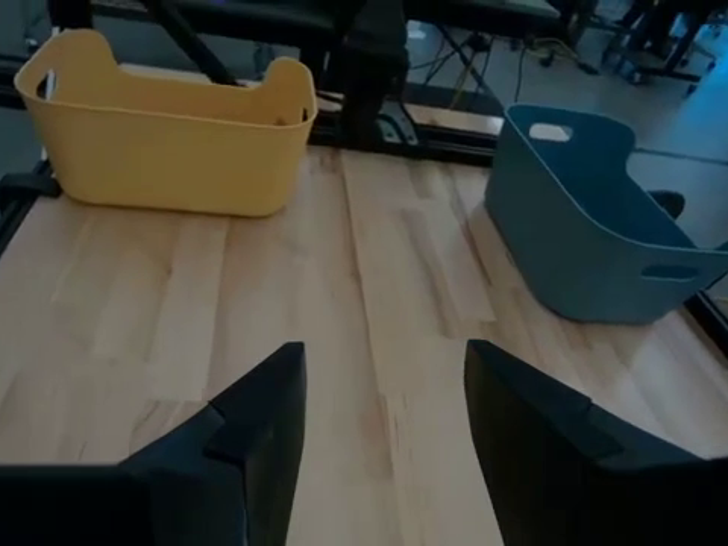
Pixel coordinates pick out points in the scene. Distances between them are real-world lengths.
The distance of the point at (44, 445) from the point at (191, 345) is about 5 inches.
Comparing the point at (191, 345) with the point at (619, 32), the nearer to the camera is the point at (191, 345).
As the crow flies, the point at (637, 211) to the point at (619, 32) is 191 inches.
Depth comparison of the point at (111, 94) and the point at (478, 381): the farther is the point at (111, 94).
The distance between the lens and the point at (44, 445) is 12 inches.
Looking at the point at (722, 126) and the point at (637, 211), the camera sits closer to the point at (637, 211).
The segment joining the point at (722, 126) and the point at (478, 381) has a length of 189 inches.
